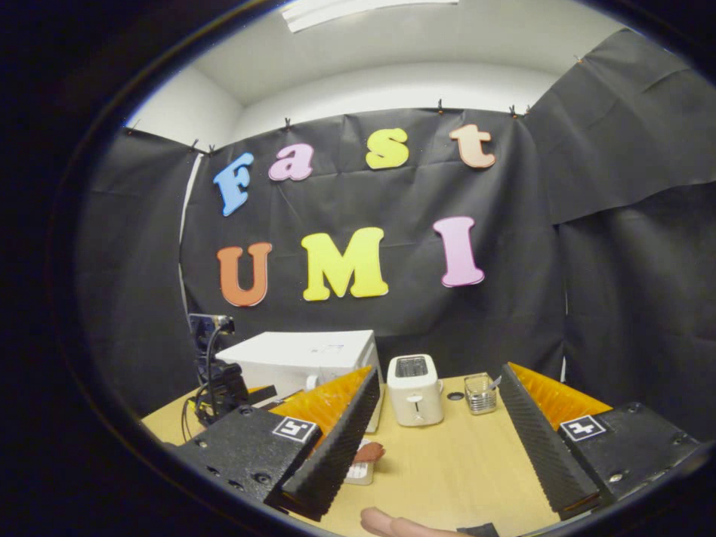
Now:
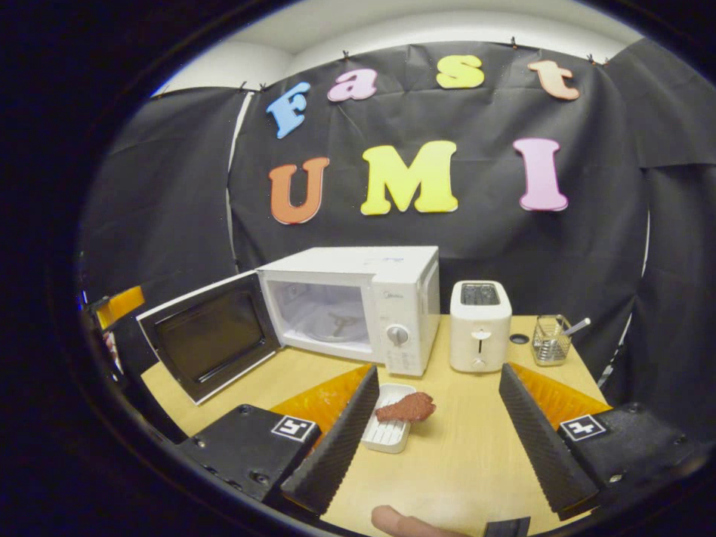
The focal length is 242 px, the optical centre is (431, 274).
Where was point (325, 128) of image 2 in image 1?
[267, 210]
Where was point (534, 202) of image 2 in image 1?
[454, 280]
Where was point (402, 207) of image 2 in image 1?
[340, 293]
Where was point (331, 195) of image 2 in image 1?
[276, 281]
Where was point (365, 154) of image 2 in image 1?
[303, 241]
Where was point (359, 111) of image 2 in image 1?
[297, 194]
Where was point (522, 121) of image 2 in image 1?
[441, 199]
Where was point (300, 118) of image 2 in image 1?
[244, 195]
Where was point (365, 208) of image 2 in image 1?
[307, 295]
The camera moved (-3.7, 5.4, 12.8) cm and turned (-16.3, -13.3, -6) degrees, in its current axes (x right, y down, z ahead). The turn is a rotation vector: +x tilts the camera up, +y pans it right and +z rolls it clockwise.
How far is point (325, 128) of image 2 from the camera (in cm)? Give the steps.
In image 1: (267, 210)
Lens distortion: too large to triangulate
Depth ≈ 77.3 cm
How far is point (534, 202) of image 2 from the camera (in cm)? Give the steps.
In image 1: (454, 280)
Lens distortion: too large to triangulate
Depth ≈ 74.5 cm
